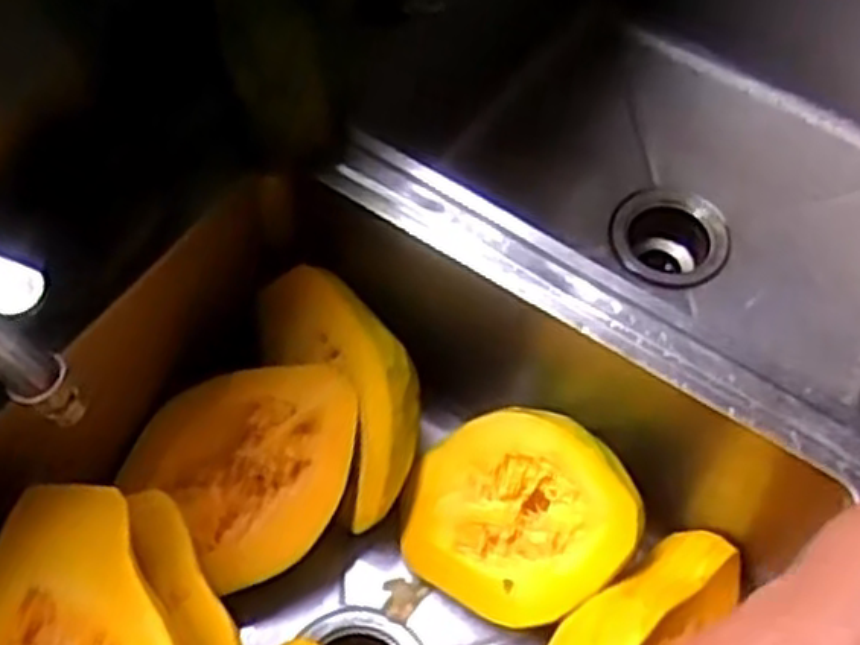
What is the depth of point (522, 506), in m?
0.740
